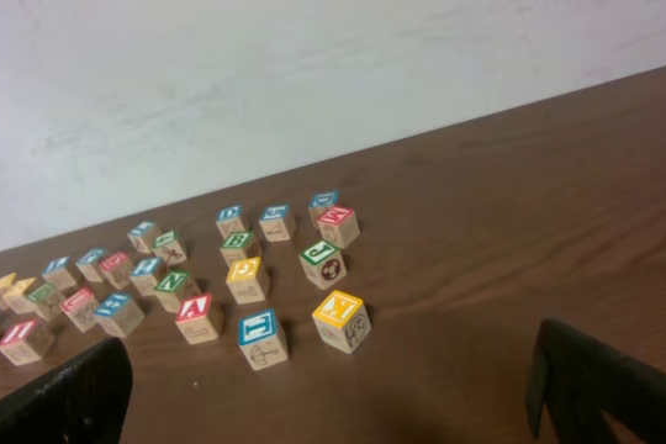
Would swinging the camera left bring the blue-faced cube at (117, 313) closer to the middle of the image? Format: JSON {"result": "yes"}
Explaining to a person looking back at the camera: is the block at (342, 321) on their right or left relative to the blue-faced cube at (117, 313)? Format: JSON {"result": "left"}
